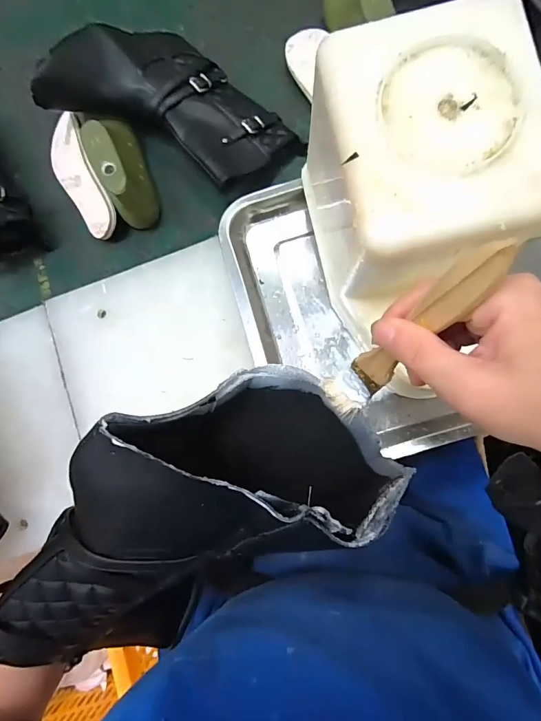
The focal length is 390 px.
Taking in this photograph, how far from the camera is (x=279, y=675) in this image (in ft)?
0.579

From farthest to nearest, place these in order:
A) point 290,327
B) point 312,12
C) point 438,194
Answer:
point 312,12 > point 290,327 > point 438,194

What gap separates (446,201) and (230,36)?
469mm

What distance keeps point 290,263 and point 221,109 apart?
0.205 meters

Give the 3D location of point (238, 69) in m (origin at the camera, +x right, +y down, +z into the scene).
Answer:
(-0.041, -0.374, 0.498)

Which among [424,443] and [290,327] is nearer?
[424,443]

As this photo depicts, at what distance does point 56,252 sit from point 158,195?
14.8 centimetres

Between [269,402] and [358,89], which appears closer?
[358,89]

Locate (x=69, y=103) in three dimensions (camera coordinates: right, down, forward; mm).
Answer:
(-227, -291, 440)

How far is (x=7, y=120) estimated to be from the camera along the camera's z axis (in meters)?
0.515

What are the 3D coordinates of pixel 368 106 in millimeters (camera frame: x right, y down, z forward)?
(59, -153, 233)

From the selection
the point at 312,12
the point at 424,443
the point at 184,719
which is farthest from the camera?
the point at 312,12

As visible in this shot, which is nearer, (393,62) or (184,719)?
(184,719)

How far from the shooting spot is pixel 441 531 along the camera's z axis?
0.380m

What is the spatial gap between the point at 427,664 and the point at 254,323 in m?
0.283

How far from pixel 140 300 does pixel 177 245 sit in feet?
0.320

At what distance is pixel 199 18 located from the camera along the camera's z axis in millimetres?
528

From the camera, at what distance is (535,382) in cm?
15.1

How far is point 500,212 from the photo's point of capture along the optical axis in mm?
228

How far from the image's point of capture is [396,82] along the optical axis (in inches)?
9.21

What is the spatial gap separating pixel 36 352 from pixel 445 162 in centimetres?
41.9

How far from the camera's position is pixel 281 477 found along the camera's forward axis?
349 mm

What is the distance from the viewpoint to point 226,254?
1.305 ft
